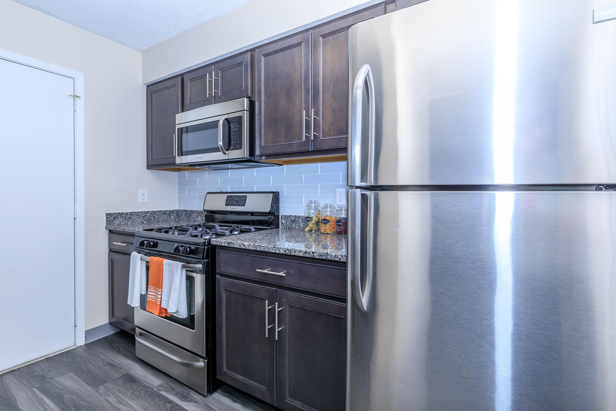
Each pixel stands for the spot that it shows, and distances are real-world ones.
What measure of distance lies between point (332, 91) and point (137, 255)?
165 centimetres

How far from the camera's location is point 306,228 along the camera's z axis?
211cm

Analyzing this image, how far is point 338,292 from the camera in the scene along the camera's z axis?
4.36 ft

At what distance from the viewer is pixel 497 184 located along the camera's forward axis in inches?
31.8

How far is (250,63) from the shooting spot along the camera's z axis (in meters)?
2.04

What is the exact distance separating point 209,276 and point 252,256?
33 centimetres

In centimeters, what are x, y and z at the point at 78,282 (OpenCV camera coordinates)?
(-176, 59, 234)

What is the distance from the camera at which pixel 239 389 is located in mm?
1700

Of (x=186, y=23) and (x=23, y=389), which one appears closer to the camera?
(x=23, y=389)

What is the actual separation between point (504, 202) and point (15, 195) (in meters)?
2.76

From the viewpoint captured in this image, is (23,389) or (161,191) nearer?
(23,389)

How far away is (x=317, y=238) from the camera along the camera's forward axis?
1.80 m

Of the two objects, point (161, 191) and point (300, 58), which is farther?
point (161, 191)

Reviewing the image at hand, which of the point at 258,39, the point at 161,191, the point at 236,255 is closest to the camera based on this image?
the point at 236,255

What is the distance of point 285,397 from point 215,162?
5.04ft

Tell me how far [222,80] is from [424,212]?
1.85 m

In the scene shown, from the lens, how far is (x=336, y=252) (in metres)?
1.34

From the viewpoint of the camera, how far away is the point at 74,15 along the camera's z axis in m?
2.16

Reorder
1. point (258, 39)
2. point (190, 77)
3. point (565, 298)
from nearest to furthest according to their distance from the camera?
point (565, 298) → point (258, 39) → point (190, 77)

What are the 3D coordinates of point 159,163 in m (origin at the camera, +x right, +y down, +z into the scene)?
(-1.30, -0.37, 2.66)

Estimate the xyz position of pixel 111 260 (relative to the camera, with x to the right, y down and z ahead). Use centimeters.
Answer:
(-160, 45, 249)

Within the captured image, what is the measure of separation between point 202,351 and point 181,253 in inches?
22.6

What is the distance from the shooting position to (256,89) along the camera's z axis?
2002 mm
